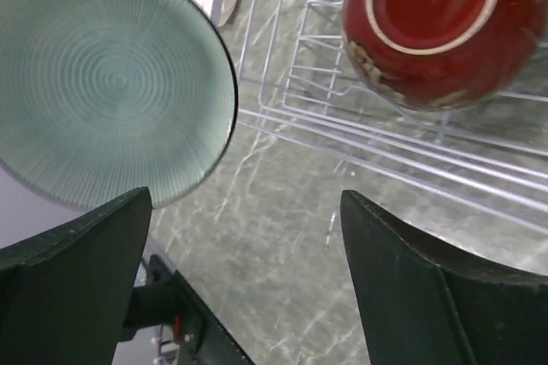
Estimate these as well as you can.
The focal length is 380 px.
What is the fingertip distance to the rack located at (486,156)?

0.196 metres

